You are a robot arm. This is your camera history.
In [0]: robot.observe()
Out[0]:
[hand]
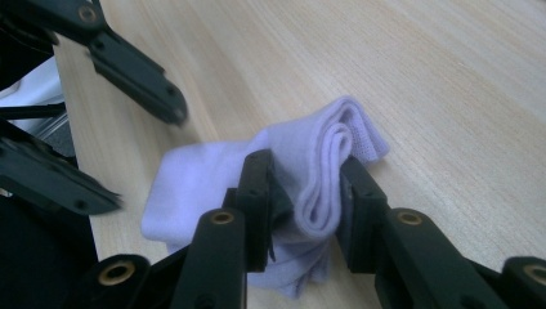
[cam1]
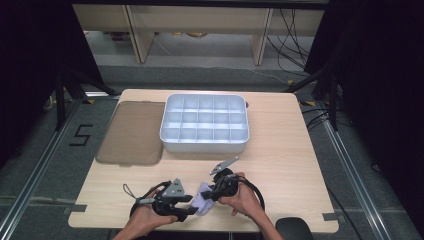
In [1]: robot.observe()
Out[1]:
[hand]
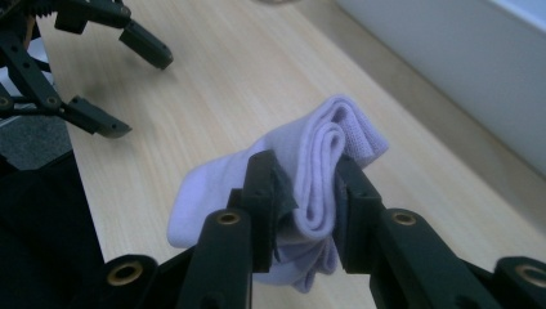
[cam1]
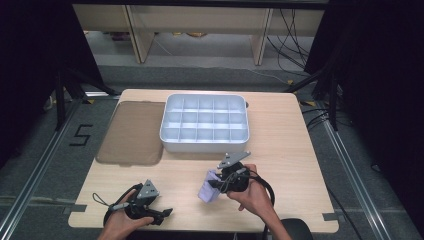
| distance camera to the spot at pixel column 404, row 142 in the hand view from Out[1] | 19 centimeters. |
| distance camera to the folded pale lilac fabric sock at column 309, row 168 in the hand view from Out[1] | 8 centimeters. |
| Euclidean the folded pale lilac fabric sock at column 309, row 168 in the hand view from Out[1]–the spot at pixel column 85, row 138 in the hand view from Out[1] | 21 centimeters. |
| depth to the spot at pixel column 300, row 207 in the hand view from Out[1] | 8 centimeters. |
